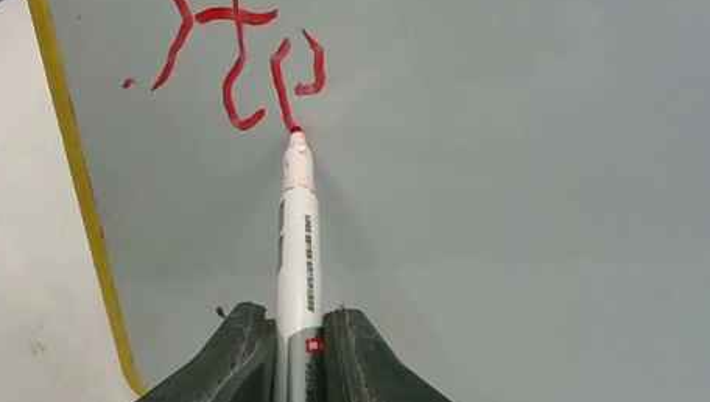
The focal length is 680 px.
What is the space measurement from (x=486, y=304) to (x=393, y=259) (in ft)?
0.11

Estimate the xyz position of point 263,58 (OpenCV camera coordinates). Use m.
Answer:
(-0.026, -0.040, 0.190)

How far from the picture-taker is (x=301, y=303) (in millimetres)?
139

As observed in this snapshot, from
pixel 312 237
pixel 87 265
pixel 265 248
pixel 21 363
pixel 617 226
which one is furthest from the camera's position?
pixel 87 265

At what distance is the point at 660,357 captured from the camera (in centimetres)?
21.4

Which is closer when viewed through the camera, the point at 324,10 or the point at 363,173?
the point at 324,10

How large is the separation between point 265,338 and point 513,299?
0.12 meters

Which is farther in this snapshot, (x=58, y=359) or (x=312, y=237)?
(x=58, y=359)

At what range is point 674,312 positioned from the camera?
0.20 metres

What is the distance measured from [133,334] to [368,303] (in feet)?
0.35

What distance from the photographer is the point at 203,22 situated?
0.19m

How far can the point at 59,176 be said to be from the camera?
0.42 metres

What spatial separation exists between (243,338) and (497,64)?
101 mm

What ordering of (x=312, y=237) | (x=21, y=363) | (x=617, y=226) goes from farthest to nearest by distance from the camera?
(x=21, y=363) > (x=617, y=226) > (x=312, y=237)

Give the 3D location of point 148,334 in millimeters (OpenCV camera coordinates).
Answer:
(-84, 54, 267)

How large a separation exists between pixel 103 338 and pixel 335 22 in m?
0.24

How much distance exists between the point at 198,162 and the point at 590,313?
13.2 centimetres

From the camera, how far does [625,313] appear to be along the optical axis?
8.22 inches

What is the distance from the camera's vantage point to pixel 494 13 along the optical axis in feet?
0.56

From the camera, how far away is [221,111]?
0.20 metres

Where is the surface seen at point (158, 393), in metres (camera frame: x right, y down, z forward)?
(-0.027, 0.026, 0.090)

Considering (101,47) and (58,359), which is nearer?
(101,47)

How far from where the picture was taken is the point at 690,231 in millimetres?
190
